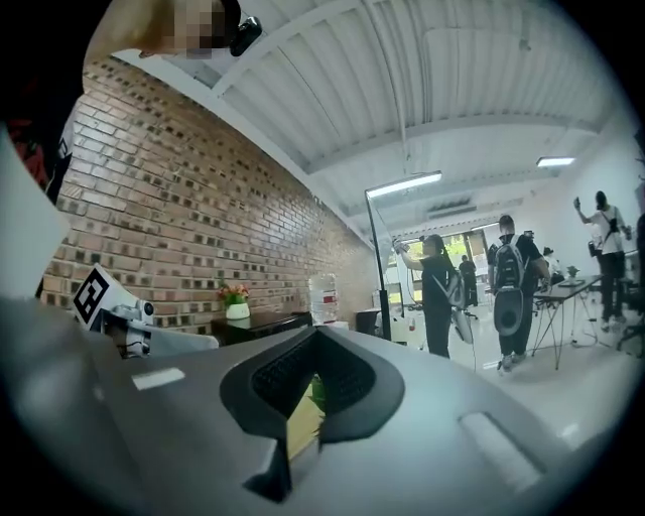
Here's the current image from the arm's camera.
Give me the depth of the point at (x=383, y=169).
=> The camera is 224.4 centimetres from the point at (x=383, y=169).
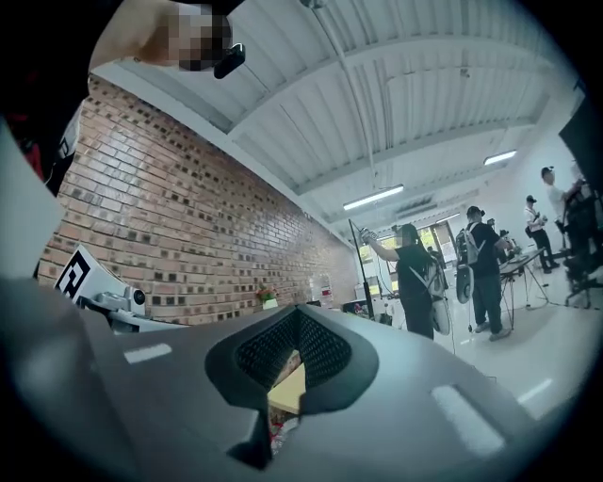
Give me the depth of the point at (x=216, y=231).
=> The camera is 92.1 centimetres from the point at (x=216, y=231).
